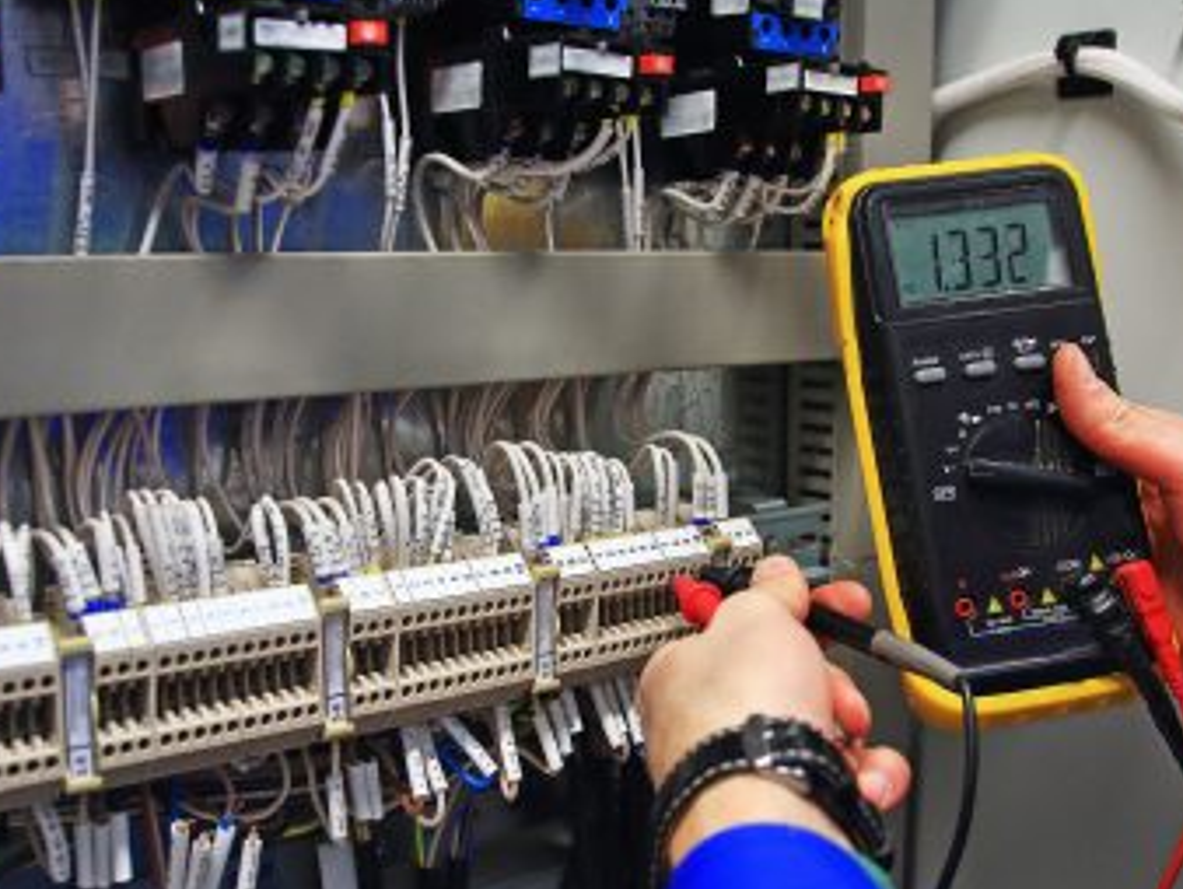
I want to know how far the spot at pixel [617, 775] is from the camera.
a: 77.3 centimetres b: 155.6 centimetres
a
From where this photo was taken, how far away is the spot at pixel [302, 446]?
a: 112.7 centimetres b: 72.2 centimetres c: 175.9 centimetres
b
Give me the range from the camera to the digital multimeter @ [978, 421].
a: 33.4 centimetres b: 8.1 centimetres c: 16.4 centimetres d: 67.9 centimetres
d
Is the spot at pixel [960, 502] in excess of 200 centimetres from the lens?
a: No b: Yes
a
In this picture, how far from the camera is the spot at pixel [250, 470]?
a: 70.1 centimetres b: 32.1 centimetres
a
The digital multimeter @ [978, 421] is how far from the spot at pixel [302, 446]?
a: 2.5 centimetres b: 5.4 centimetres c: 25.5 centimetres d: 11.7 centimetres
c
